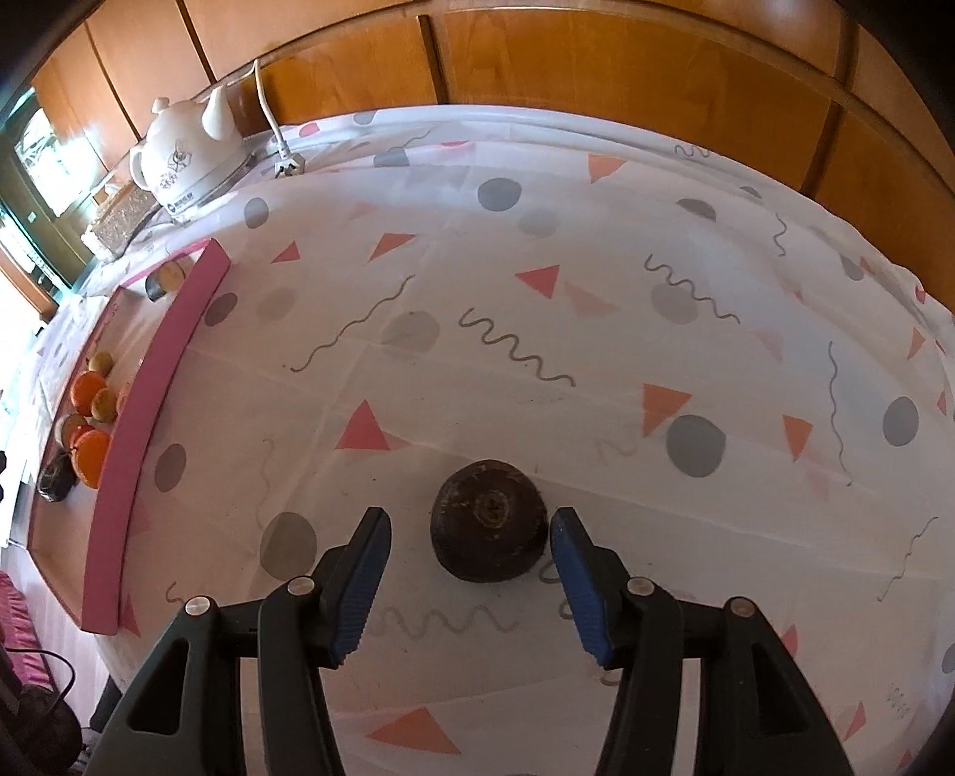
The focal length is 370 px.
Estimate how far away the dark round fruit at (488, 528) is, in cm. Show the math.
Real size ≈ 4.4 cm
Edges: (488, 459), (488, 582)
Size in the image = 582 - 459 = 123 px
Depth = focal length * real size / size in the image = 370 * 4.4 / 123 = 13.2 cm
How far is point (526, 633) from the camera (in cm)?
12.0
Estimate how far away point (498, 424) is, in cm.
15.9
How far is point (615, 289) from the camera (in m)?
0.186
